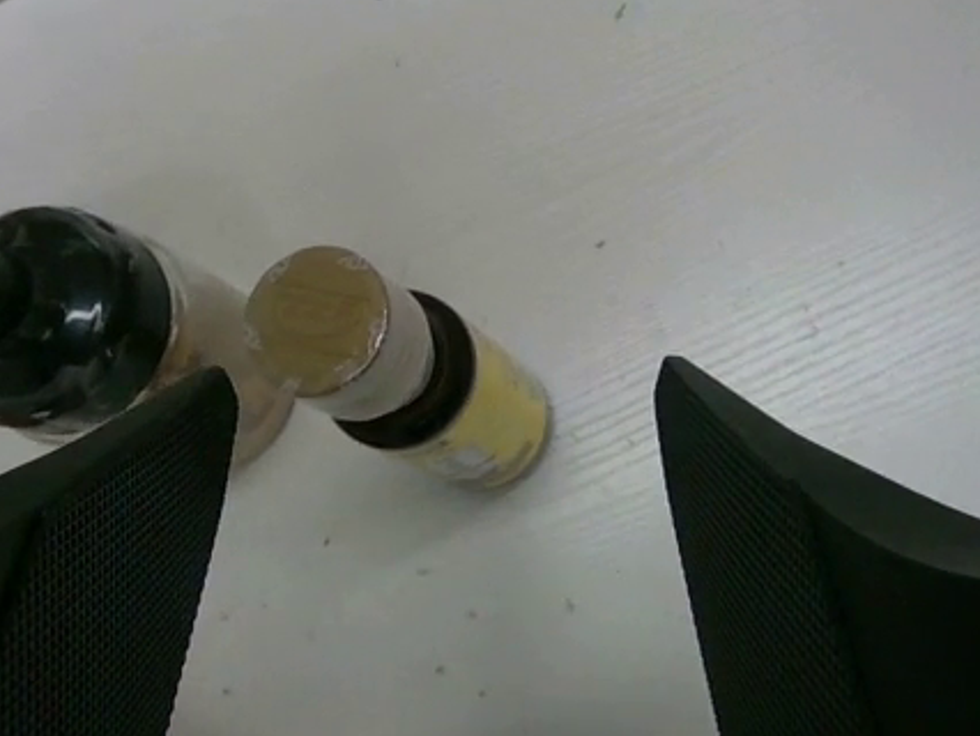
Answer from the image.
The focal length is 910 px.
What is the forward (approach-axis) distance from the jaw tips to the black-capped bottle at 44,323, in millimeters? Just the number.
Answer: 48
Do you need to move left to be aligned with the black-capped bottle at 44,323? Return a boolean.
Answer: true
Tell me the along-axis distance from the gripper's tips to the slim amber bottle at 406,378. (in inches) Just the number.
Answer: 0.5
